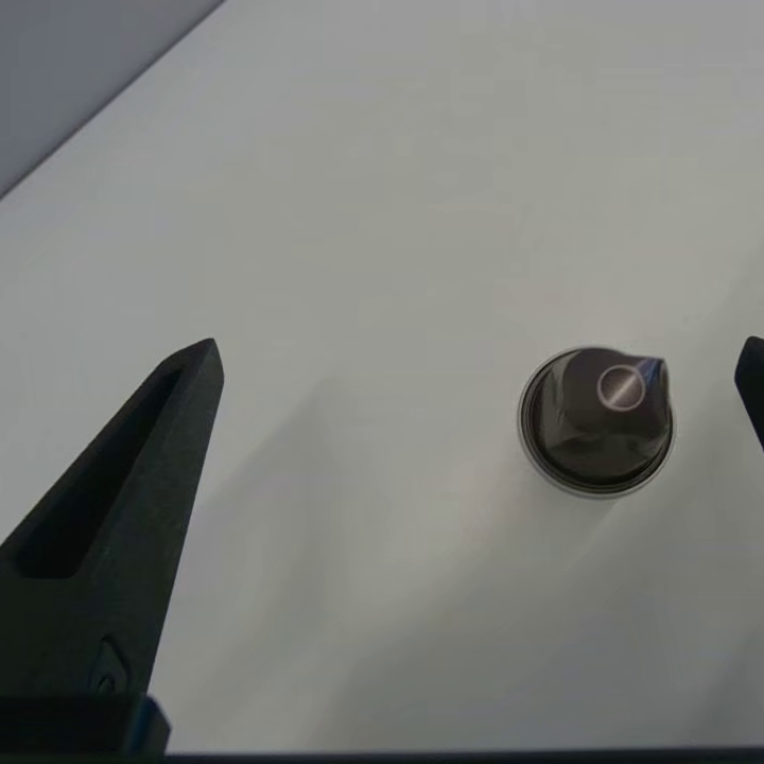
> width of the coffee capsule?
A. 2.1 cm
B. 3.7 cm
B.
> Distance of the coffee capsule from the lens?
A. 22.6 cm
B. 36.1 cm
C. 14.1 cm
C.
